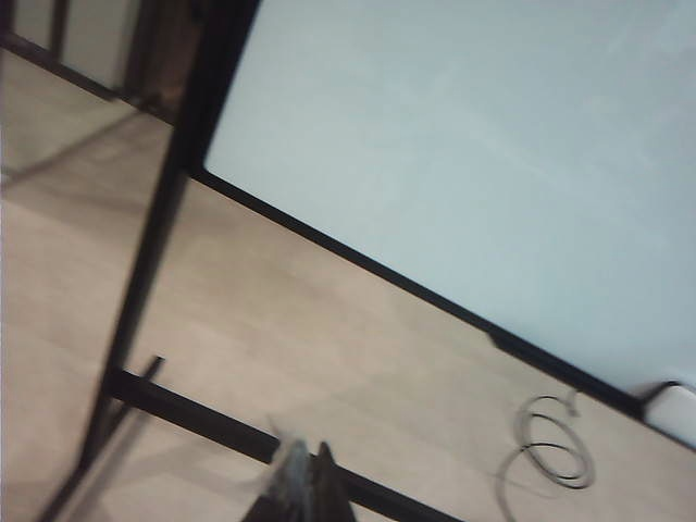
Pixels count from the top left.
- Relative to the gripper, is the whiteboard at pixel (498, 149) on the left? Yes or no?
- no
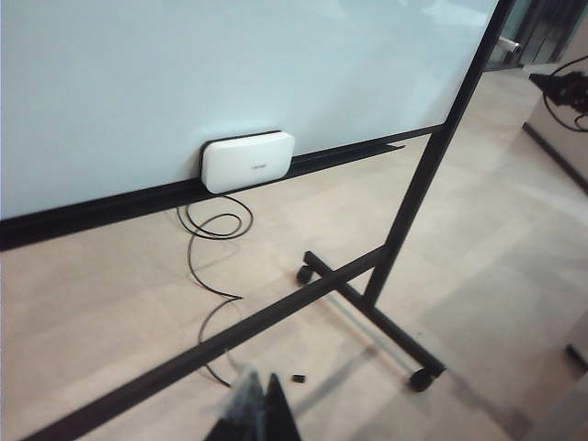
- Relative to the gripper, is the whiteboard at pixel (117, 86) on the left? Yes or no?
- yes
